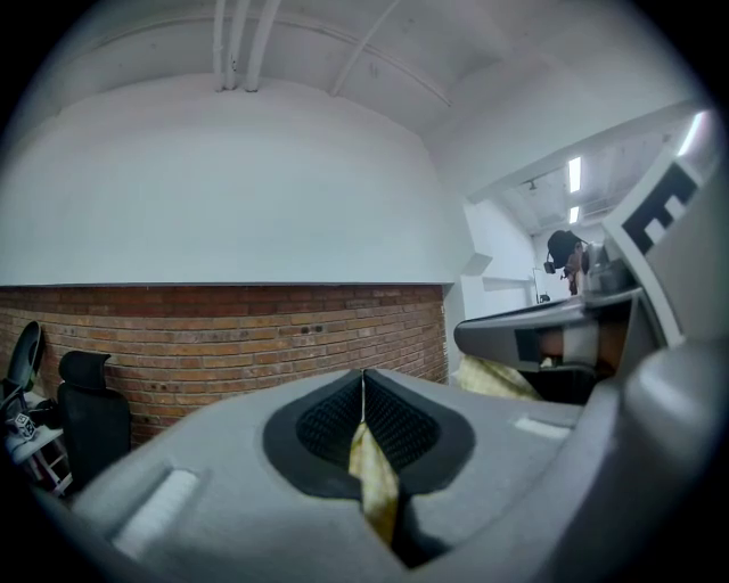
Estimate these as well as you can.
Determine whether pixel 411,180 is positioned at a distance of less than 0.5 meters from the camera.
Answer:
no
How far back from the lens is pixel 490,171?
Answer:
1.030 meters
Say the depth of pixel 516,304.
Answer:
2.459 meters
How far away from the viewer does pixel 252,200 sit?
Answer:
0.645 meters
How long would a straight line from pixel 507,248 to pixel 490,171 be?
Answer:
1.871 meters
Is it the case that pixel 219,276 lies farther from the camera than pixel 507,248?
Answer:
no
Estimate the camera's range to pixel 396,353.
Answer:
1.095 meters
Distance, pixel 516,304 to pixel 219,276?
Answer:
3.826 meters
